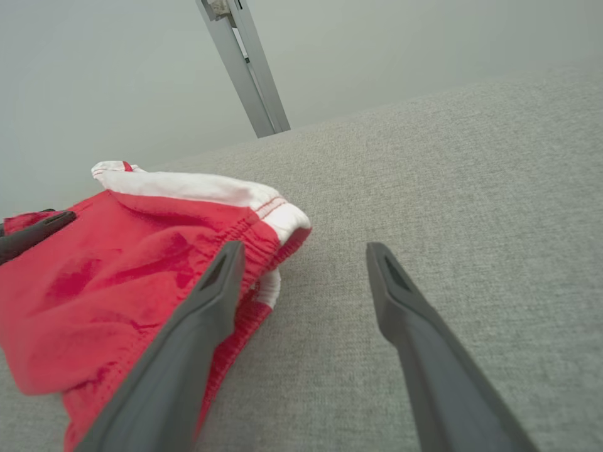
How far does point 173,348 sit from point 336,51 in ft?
1.85

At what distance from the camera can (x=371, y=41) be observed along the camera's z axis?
0.51 m

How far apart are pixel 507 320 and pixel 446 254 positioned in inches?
1.46

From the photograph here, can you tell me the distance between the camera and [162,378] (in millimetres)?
60

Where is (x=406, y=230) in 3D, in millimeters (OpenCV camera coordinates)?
(54, 2, 160)

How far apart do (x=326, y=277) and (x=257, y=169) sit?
0.14 meters

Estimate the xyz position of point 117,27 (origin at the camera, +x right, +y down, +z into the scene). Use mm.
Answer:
(-323, -349, 521)

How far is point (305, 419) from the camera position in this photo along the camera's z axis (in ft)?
0.36

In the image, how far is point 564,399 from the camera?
9.4 centimetres

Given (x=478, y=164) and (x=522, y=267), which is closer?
(x=522, y=267)

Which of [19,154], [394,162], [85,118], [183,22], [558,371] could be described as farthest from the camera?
[19,154]

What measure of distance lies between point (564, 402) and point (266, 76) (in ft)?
1.93

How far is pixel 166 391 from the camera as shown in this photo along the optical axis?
0.193 feet

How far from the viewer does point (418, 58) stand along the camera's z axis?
20.26 inches

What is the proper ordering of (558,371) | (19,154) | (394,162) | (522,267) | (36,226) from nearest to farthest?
(558,371)
(522,267)
(394,162)
(36,226)
(19,154)

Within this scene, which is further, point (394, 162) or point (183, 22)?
point (183, 22)

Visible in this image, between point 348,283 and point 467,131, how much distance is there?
0.15 meters

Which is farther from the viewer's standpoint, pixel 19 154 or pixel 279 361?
pixel 19 154

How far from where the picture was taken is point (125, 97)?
60.6 cm

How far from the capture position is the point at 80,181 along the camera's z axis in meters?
0.76

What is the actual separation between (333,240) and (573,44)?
0.59 meters

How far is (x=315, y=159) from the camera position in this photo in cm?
24.4

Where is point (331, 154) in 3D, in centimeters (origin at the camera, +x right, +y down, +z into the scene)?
(2.4, -5.6, 24.3)
